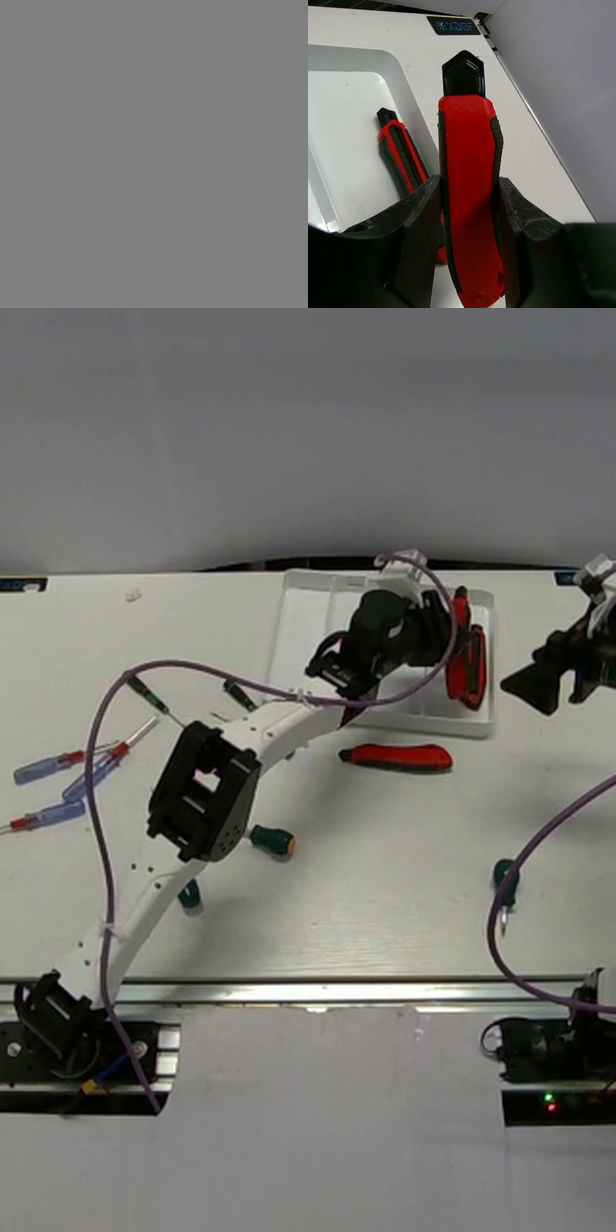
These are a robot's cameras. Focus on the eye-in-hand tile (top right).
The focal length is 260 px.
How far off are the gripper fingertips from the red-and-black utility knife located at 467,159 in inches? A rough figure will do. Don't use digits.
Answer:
one inch
